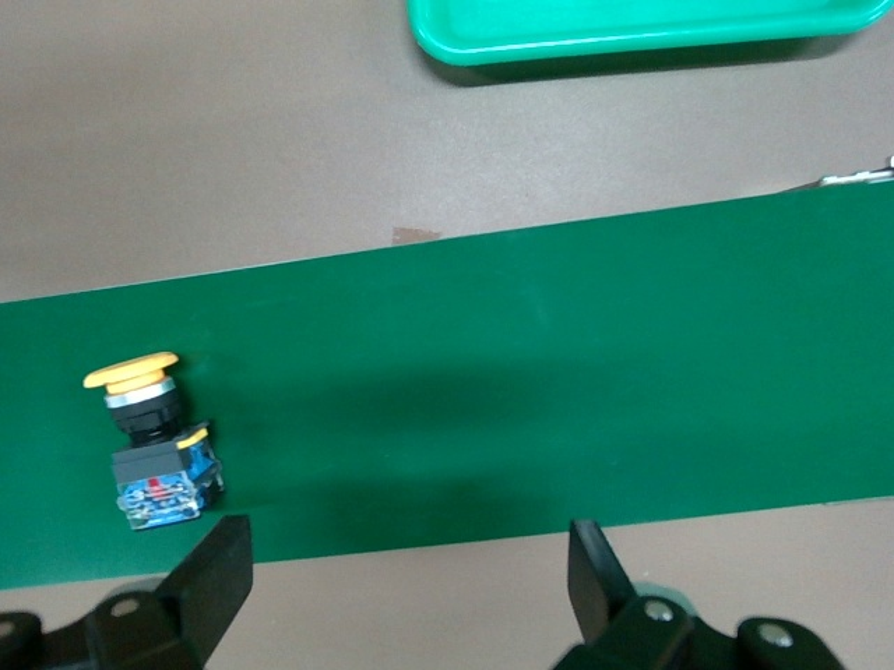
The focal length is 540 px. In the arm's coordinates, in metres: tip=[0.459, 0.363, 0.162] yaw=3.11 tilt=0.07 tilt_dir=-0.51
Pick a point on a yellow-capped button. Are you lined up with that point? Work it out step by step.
Yellow-capped button: at (137, 373)
Where the gripper would land: (439, 443)
Error right in the picture ≈ -0.138 m
Error up in the picture ≈ 0.037 m
Picture right, in the arm's axes = (cos(yaw), sin(yaw)) = (cos(3.11), sin(3.11)) = (-1.000, 0.032)
Picture up, in the arm's axes = (-sin(yaw), cos(yaw)) = (-0.032, -1.000)
Move = error right × picture right + error up × picture up = -0.138 × (-1.000, 0.032) + 0.037 × (-0.032, -1.000) = (0.137, -0.041) m
Target = tip + move = (0.459, 0.363) + (0.137, -0.041) = (0.596, 0.322) m
Length of the move = √(0.137² + (-0.041)²) = 0.143 m
Lined up (within 0.02 m)? 0.143 ≥ 0.02, so no
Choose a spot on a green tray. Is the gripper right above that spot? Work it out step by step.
Green tray: at (461, 31)
Where the gripper would land: (439, 443)
Error right in the picture ≈ 0.010 m
Error up in the picture ≈ 0.220 m
Picture right, in the arm's axes = (cos(yaw), sin(yaw)) = (cos(3.11), sin(3.11)) = (-1.000, 0.032)
Picture up, in the arm's axes = (-sin(yaw), cos(yaw)) = (-0.032, -1.000)
Move = error right × picture right + error up × picture up = 0.010 × (-1.000, 0.032) + 0.220 × (-0.032, -1.000) = (-0.017, -0.220) m
Target = tip + move = (0.459, 0.363) + (-0.017, -0.220) = (0.442, 0.143) m
Length of the move = √((-0.017)² + (-0.220)²) = 0.221 m
Lined up (within 0.02 m)? 0.221 ≥ 0.02, so no
